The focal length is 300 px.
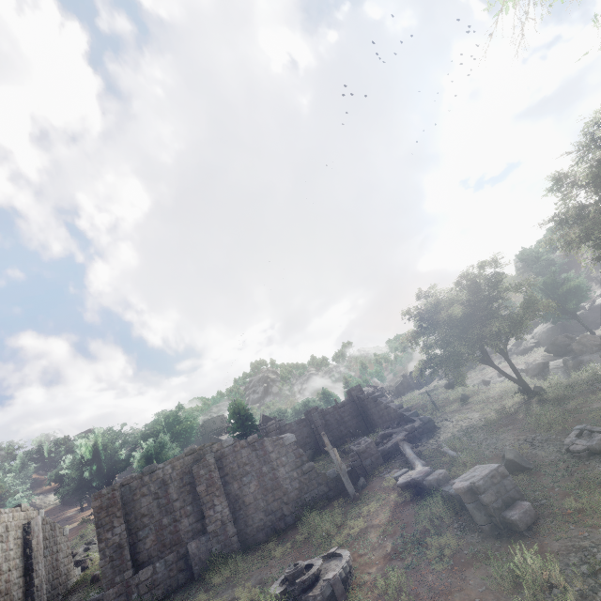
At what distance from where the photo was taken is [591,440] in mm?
10977

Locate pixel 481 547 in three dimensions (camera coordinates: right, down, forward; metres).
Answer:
(5.48, 7.47, 9.11)

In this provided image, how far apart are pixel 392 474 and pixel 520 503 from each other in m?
7.71

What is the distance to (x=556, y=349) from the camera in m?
48.9

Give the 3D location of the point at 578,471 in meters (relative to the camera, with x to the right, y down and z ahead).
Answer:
(9.69, 5.97, 10.46)

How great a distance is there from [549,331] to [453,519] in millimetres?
74054

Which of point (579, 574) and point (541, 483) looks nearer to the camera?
point (579, 574)

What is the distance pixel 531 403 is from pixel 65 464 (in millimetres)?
76067

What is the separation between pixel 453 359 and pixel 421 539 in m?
12.8

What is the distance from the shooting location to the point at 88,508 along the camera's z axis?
5894 centimetres

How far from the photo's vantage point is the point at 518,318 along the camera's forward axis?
66.6 feet

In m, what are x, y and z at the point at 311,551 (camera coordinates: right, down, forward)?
(0.48, 11.05, 13.22)

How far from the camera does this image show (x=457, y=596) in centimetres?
786

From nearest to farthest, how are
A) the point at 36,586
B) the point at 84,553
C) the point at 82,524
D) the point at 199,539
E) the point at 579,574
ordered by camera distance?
the point at 579,574
the point at 199,539
the point at 36,586
the point at 84,553
the point at 82,524

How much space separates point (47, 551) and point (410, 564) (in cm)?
2401

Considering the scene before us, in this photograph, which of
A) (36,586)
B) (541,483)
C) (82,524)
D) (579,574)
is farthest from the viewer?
(82,524)

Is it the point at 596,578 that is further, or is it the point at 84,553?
the point at 84,553

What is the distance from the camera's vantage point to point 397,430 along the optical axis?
69.0ft

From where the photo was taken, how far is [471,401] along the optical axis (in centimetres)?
2484

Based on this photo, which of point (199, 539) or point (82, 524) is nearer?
point (199, 539)

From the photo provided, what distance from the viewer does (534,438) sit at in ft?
44.9

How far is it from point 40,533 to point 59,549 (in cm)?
368

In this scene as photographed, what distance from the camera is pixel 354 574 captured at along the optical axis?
10.4 meters
